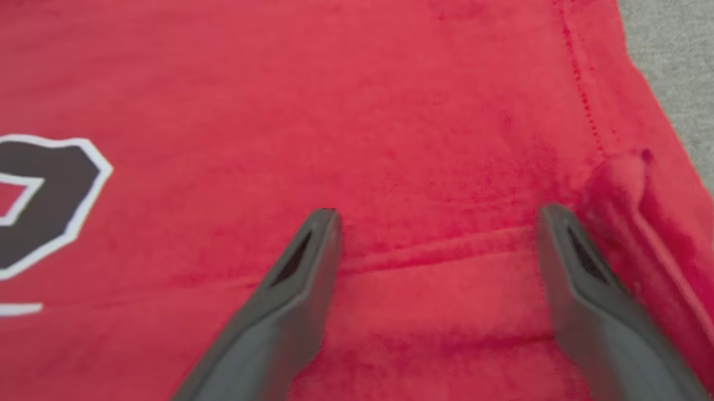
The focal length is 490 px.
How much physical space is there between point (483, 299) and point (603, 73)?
0.228 ft

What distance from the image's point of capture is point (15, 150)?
5.71 inches

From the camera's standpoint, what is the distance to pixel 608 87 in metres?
0.116

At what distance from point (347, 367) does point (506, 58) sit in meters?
0.087

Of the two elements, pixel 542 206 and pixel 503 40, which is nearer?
pixel 542 206

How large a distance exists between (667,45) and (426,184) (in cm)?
8.0

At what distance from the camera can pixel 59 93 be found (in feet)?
0.521

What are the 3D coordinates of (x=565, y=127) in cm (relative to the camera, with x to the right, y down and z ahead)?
(4.9, -1.7, 11.0)

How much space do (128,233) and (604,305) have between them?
10.4cm

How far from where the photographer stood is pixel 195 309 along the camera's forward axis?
107 millimetres

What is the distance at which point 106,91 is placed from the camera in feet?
0.511

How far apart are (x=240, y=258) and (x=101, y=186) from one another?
0.047 meters

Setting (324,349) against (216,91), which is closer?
(324,349)

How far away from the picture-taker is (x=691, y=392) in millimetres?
59

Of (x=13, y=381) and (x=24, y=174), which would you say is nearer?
(x=13, y=381)

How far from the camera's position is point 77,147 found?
143 millimetres

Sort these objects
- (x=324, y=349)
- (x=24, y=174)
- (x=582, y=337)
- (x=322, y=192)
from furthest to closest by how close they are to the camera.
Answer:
1. (x=24, y=174)
2. (x=322, y=192)
3. (x=324, y=349)
4. (x=582, y=337)

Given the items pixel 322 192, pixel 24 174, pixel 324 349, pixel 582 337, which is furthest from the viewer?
pixel 24 174

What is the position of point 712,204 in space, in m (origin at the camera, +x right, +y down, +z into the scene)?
(0.075, 0.001, 0.095)

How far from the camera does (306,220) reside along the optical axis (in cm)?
10.3

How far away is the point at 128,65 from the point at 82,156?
3.7 centimetres

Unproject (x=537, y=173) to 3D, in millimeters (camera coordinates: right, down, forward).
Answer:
(41, -6, 107)

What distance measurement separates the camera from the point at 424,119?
0.124 metres
